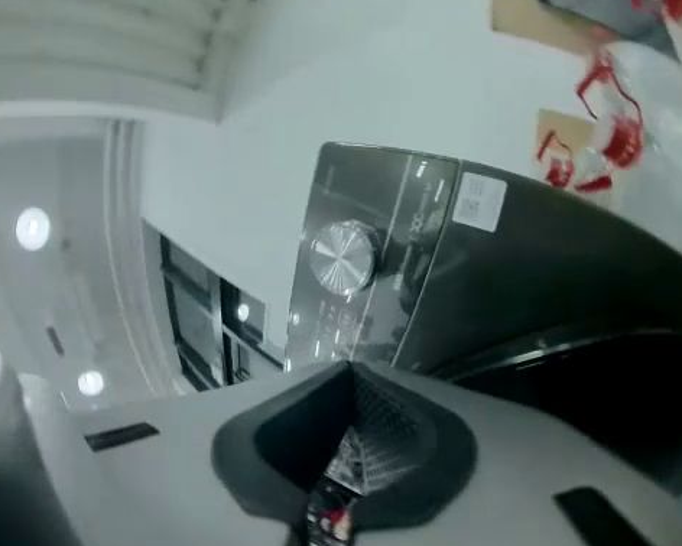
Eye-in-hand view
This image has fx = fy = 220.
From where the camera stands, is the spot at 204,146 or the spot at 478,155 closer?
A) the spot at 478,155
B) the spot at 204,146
A
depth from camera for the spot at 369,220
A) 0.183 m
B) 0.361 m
A
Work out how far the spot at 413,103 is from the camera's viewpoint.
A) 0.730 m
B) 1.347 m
A
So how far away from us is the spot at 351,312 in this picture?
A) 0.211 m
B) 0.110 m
A
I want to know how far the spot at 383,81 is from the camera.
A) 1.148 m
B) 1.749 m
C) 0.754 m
C
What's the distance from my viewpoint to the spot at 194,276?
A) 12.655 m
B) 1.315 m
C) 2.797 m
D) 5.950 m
C
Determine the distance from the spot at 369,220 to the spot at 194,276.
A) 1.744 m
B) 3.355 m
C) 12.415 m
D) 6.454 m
B
